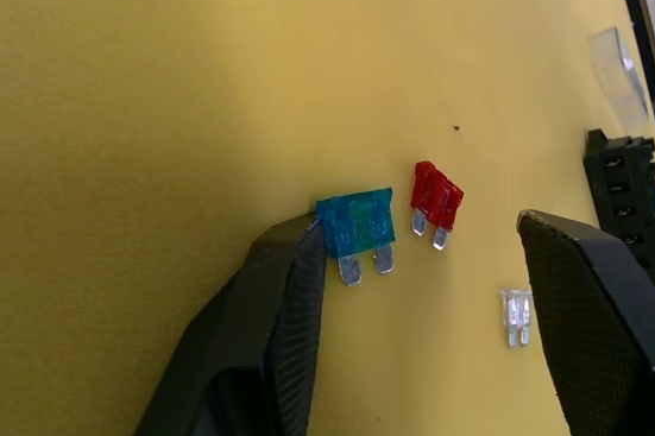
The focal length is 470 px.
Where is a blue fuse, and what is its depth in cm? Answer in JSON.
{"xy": [357, 225], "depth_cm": 9.1}
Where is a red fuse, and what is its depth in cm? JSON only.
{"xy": [434, 196], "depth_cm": 12.5}
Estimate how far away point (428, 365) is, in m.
0.113
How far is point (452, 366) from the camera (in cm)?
12.1
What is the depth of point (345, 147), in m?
0.110
